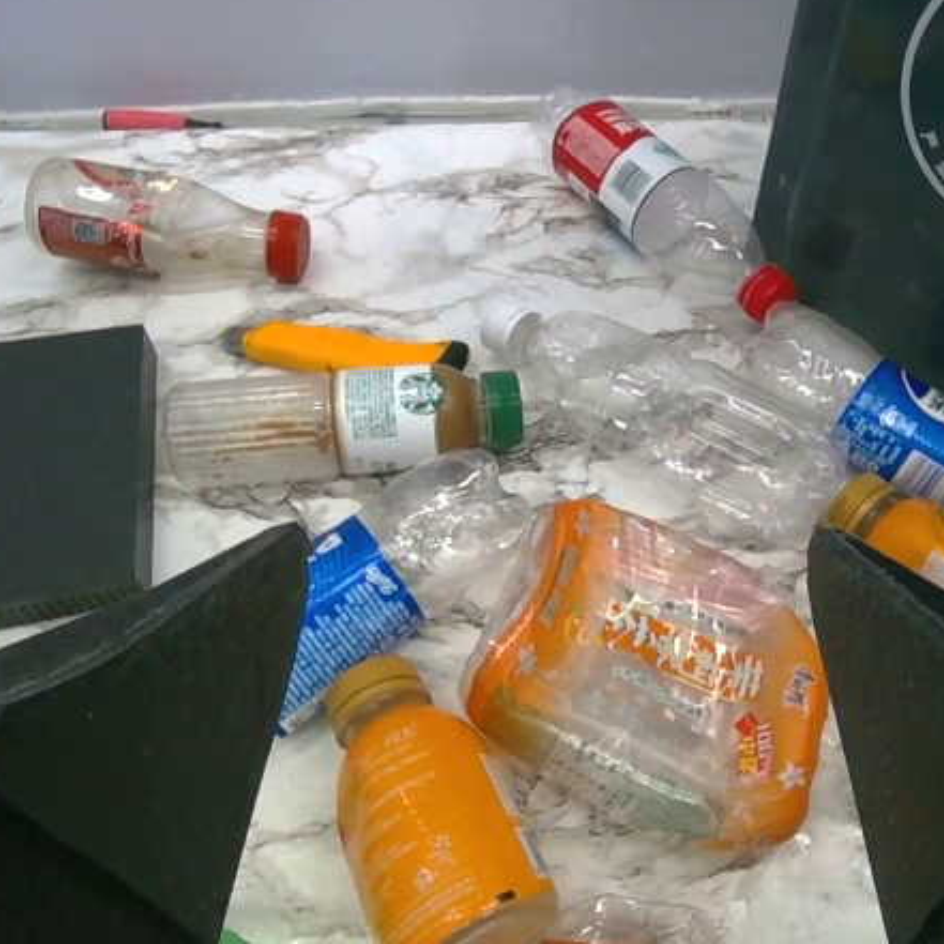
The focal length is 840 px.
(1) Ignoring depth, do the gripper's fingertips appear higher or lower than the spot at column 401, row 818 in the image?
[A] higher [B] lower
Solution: A
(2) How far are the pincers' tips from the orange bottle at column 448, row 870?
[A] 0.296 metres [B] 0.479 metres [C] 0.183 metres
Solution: C
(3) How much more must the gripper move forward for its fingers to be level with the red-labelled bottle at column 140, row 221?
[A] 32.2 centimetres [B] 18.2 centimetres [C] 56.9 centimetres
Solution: A
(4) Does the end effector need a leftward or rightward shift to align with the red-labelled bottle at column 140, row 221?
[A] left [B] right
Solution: A
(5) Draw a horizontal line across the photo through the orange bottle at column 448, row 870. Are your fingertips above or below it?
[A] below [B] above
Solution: B
